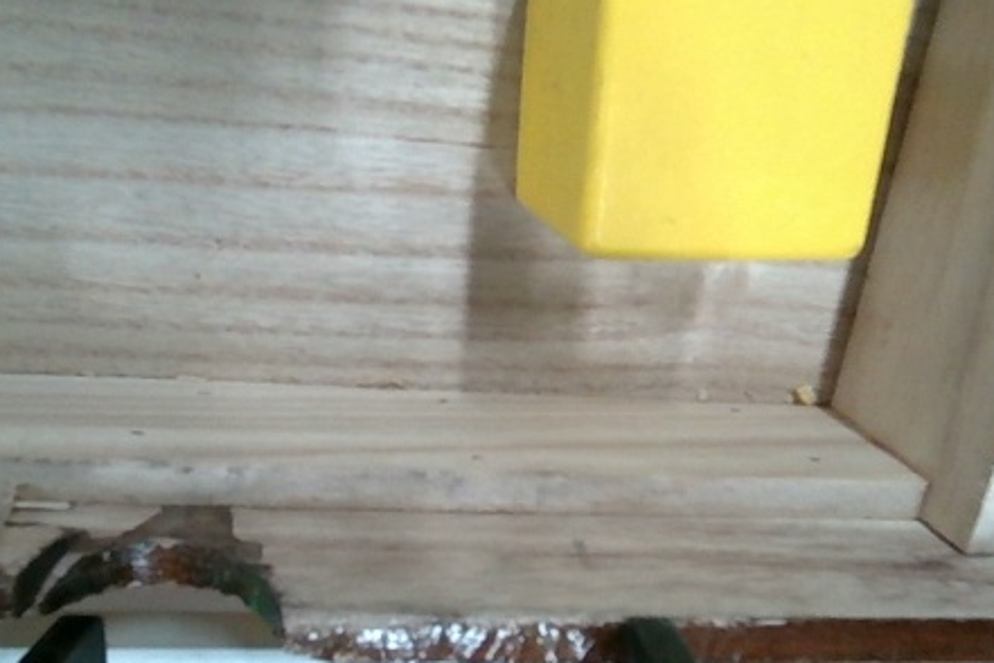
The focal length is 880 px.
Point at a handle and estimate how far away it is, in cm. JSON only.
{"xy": [136, 661], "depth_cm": 14.7}
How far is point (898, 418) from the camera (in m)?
0.187
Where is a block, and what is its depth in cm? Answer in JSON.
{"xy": [711, 93], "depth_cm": 13.3}
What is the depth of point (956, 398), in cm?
17.2
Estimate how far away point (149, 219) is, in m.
0.174
